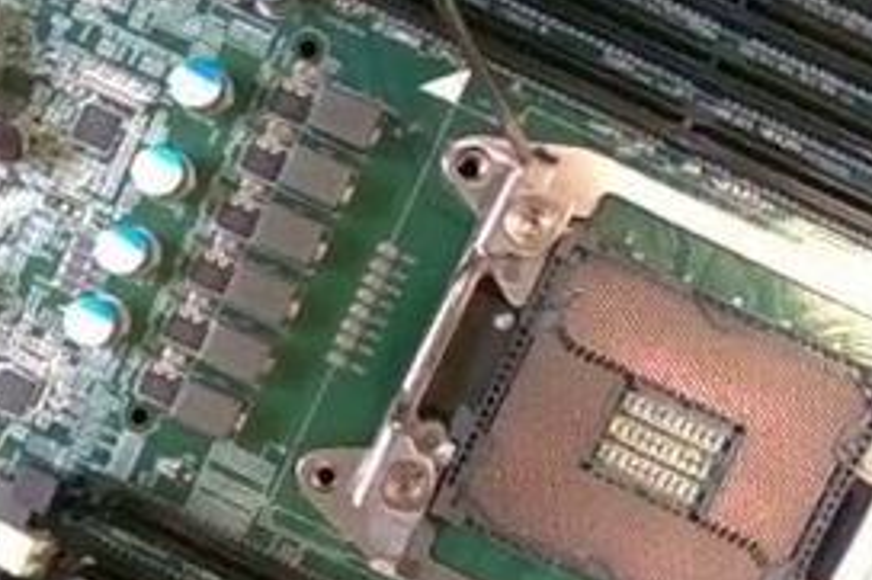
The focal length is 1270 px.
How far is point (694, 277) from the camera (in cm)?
20.4
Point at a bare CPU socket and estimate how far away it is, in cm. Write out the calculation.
Location: (658, 440)
Edges: (497, 374), (827, 523)
Size in pixels = sqrt((827 - 497)**2 + (523 - 374)**2) = 362 px
True size ~ 5.8 cm
Distance = focal length * true size / size in pixels = 1270 * 5.8 / 362 = 20.3 cm
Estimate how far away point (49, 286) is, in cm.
21.3
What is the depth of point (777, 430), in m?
0.204
